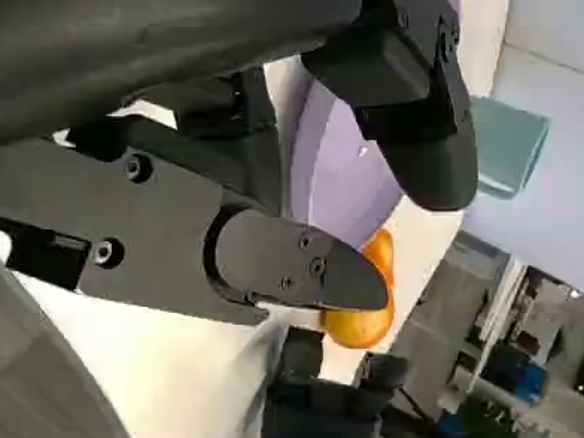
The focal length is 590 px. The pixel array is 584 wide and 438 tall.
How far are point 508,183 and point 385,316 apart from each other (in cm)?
18.7

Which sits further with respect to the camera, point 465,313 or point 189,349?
point 465,313

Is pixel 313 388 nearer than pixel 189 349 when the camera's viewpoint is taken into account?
No

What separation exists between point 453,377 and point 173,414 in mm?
4878

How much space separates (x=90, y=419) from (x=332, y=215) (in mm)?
1306

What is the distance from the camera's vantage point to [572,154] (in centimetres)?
69.4

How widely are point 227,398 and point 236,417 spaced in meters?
0.037

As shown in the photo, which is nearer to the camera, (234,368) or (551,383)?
(234,368)

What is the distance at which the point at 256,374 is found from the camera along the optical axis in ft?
1.429

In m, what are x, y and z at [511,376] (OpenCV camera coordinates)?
(1.788, 1.291, 4.700)

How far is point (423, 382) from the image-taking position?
4.904m

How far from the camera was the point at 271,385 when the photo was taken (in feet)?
1.464

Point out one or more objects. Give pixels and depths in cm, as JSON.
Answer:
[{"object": "plate", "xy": [340, 163], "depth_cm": 39.3}]

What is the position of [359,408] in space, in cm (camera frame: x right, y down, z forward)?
(4.8, 13.4, 42.2)

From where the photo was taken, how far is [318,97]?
0.298 metres

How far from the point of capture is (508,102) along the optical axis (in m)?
0.706

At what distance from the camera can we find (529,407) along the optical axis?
461.1cm

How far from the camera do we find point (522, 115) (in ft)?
1.774
